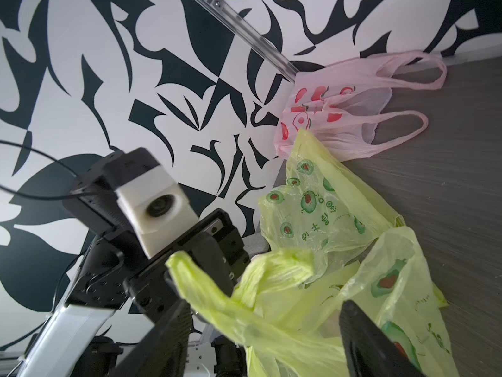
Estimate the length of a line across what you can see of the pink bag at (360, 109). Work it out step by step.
Actual span ≈ 24.5 cm
Opposite edges: (352, 59), (368, 157)
Span in pixels = √((368 − 352)² + (157 − 59)²) = 99 px
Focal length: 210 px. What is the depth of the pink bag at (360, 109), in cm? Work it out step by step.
Distance from the camera = focal length × actual span / span in pixels = 210 × 24.5 / 99 = 52.0 cm
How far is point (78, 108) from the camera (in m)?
0.51
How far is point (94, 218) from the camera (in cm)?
21.9
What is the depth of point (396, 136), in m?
0.44
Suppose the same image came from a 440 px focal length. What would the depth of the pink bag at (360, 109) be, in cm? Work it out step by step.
Distance from the camera = focal length × actual span / span in pixels = 440 × 24.5 / 99 = 108.9 cm
